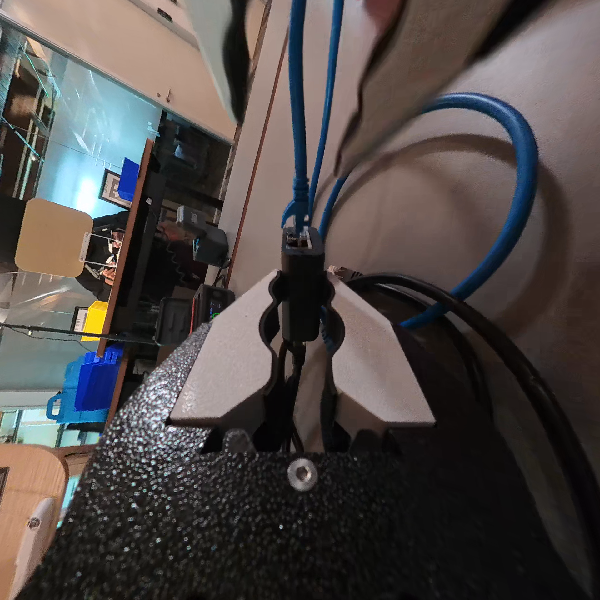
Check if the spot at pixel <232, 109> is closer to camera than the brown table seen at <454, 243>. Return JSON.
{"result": true}
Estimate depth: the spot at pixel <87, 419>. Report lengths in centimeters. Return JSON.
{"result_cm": 169.1}
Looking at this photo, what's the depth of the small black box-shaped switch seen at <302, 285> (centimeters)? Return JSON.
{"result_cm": 12.2}
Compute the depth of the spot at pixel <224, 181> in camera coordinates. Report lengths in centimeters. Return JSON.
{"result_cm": 366.3}
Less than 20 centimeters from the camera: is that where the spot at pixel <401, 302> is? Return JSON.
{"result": true}
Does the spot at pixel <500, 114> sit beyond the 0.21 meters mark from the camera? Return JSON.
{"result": false}
